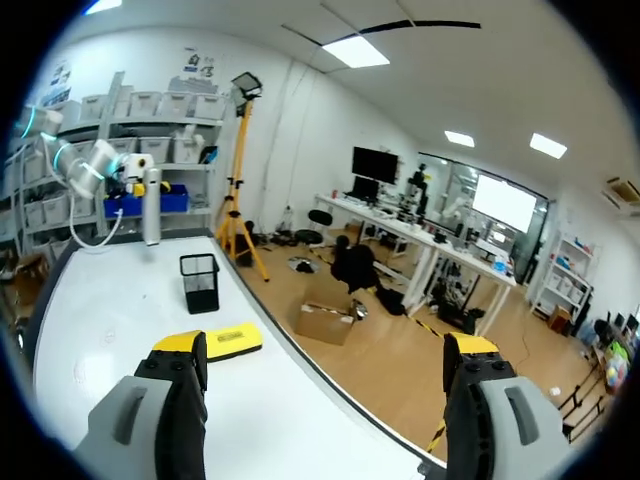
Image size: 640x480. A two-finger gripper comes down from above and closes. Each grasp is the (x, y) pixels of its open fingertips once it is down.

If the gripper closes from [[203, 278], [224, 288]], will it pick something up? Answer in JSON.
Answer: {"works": true}

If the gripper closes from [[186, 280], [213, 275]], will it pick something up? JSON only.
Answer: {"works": false, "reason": "too_narrow"}

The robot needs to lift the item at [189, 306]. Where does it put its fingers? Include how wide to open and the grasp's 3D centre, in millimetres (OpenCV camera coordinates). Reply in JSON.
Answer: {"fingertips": [[179, 281], [219, 274]], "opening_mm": 90, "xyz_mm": [-247, 66, 359]}

